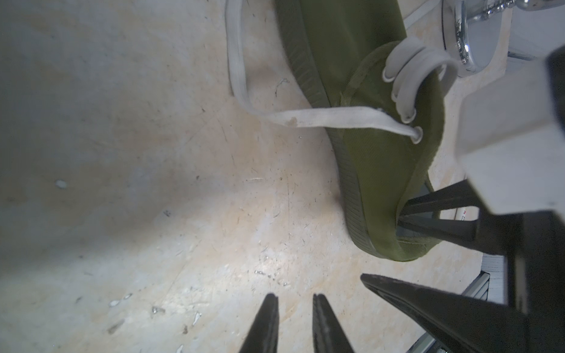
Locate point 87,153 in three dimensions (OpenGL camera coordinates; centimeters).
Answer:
(-9.5, 1.0, -10.3)

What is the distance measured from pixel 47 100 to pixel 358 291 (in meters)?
0.28

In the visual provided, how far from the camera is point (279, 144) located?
0.16 metres

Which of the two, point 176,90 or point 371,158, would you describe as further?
point 371,158

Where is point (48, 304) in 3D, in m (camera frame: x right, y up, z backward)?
(-0.112, -0.057, -0.099)

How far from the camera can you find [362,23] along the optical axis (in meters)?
0.14

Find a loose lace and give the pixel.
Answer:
[322,116]

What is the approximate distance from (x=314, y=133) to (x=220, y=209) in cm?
9.5

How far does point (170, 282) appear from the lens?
125 millimetres

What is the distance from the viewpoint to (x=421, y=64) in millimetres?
106

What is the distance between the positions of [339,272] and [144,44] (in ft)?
0.74

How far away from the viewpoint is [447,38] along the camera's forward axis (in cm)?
26.6

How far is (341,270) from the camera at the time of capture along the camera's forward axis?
0.21 metres

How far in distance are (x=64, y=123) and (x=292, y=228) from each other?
14.6cm

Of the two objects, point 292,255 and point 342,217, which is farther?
point 342,217

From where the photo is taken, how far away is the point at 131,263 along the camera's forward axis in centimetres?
11.5

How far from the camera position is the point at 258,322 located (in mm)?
72

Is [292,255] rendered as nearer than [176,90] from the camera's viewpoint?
No
